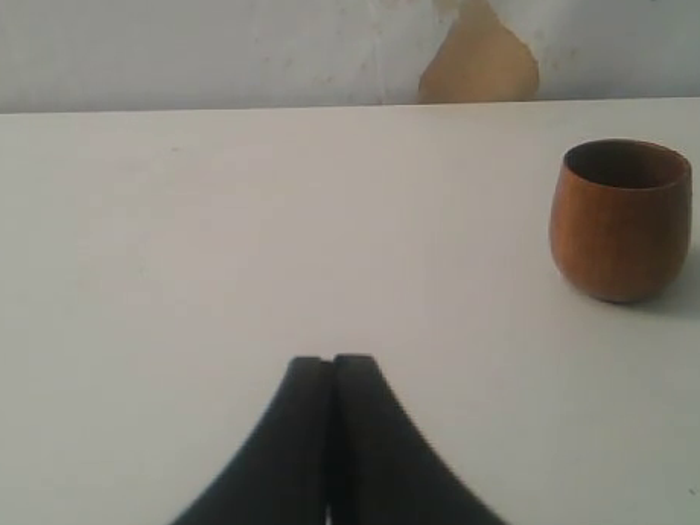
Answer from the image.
How far is the point at (268, 197) from where the picture was taken? [inches] Just the number.
=> 22.4
depth of the wooden cup at (621, 221)
[inches] Just the number.
=> 15.4
What is the Euclidean distance between the wooden cup at (621, 221) and the point at (306, 122)? [inches] Just the number.
=> 14.4
Now determine: the point at (435, 353) or the point at (151, 125), which is farther from the camera?
=> point at (151, 125)
